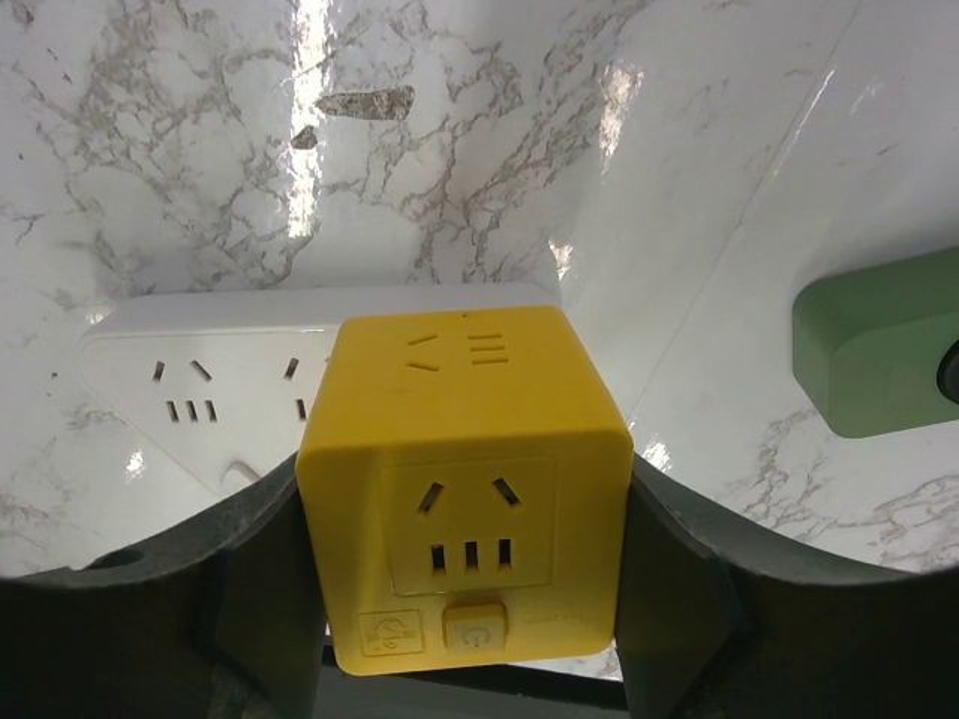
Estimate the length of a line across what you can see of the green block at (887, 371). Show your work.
Physical size ≈ 5.3 cm
Endpoints: (868, 267), (898, 430)
Apparent size = √((898 − 868)² + (430 − 267)²) = 166 px
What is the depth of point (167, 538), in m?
0.08
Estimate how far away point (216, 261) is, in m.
0.19
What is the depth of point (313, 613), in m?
0.11
